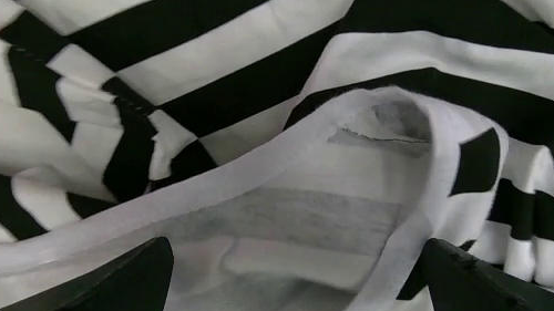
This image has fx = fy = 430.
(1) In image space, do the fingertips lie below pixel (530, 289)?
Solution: No
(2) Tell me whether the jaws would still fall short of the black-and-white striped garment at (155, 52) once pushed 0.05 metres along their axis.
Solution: Yes
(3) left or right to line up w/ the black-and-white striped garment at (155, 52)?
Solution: left
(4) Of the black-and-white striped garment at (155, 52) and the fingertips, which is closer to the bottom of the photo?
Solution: The fingertips
